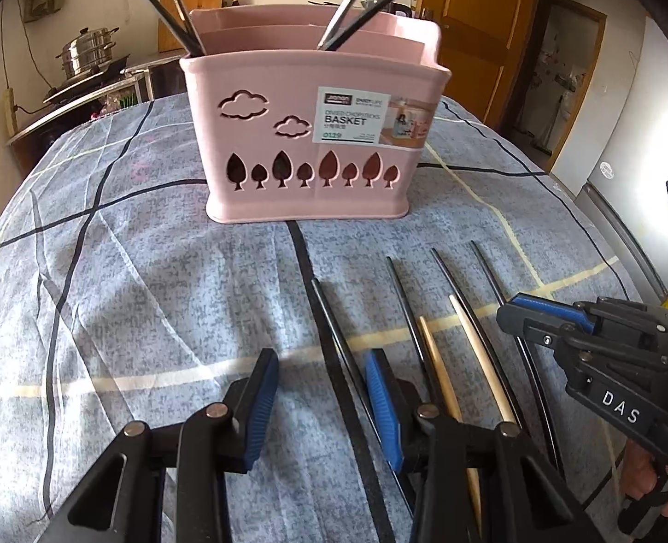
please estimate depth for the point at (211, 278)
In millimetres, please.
143 mm
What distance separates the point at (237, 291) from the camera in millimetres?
141 mm
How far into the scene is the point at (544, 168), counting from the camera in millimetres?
2307 mm
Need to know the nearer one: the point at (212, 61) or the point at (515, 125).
The point at (212, 61)
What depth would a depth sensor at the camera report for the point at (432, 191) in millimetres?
224 mm
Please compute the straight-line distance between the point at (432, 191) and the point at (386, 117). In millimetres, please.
102 mm
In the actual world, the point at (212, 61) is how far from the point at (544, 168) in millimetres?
3400 mm
